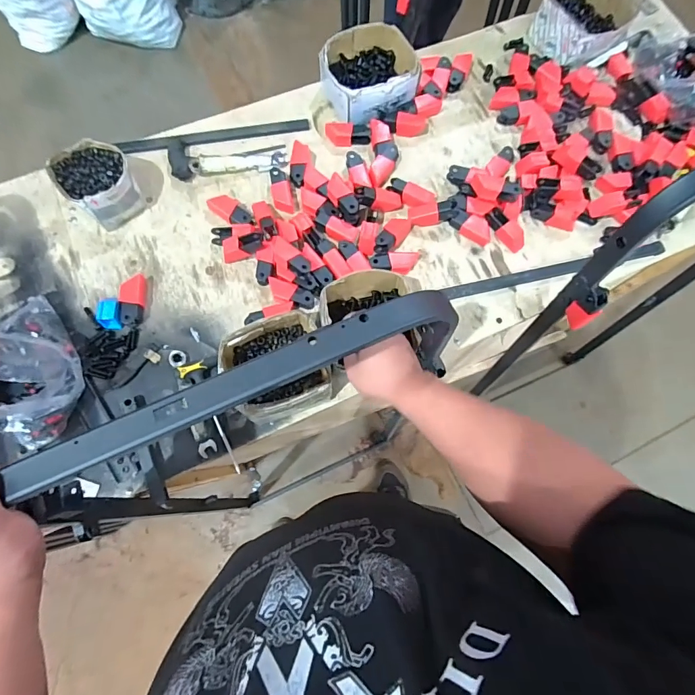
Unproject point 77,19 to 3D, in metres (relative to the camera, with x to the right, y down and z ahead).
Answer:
(-1.285, -1.557, 1.970)

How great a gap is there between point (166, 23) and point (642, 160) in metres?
2.192

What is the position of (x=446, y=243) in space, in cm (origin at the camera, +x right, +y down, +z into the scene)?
(18.6, -19.6, 78.0)

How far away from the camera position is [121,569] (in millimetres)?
1296

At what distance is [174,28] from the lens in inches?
79.44

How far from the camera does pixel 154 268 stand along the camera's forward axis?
0.737 m

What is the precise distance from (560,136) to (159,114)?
197.6 centimetres

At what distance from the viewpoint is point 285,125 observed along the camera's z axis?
833 millimetres

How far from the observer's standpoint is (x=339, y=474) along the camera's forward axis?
139.7 centimetres

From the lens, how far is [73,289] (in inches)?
28.28

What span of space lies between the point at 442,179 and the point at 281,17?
1955mm

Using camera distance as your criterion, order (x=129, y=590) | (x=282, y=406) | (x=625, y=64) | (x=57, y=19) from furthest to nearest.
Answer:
(x=57, y=19), (x=129, y=590), (x=625, y=64), (x=282, y=406)

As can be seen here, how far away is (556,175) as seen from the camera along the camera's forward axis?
0.800 meters

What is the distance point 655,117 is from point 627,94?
88 mm

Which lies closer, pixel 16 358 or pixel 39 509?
pixel 39 509

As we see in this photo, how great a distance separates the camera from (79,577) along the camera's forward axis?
4.242 ft

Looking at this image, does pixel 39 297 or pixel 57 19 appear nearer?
pixel 39 297

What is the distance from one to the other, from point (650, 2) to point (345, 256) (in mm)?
1114

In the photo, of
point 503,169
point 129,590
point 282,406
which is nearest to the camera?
point 282,406

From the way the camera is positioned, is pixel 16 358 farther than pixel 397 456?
No

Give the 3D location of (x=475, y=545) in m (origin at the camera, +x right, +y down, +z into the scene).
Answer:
(0.093, 0.145, 0.302)

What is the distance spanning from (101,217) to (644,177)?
1.024 meters

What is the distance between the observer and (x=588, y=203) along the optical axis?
80.1cm
